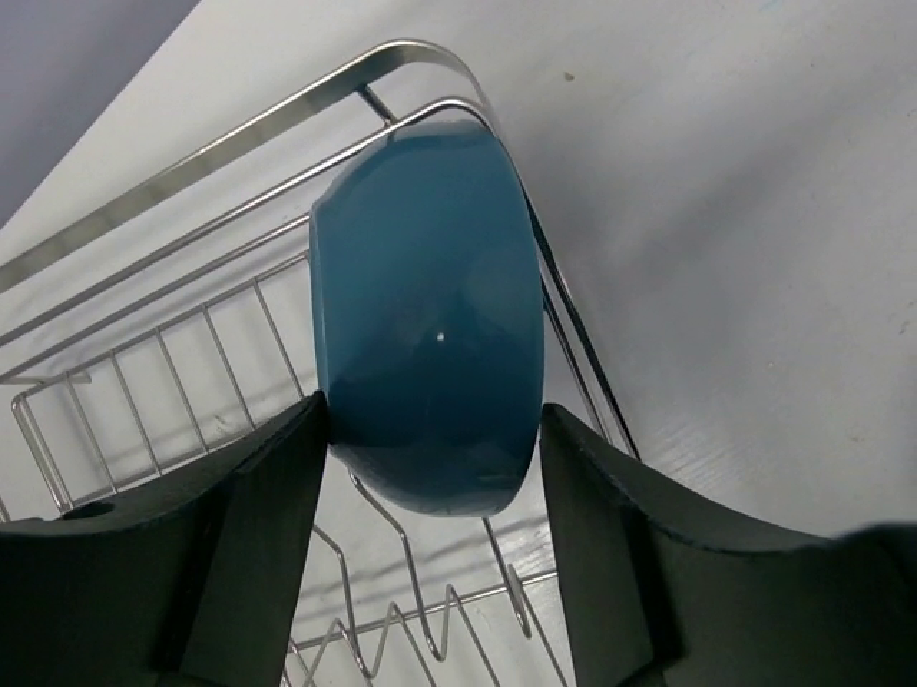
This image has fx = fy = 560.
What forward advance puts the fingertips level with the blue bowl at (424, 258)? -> ~1.5 cm
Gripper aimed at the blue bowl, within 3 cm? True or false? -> false
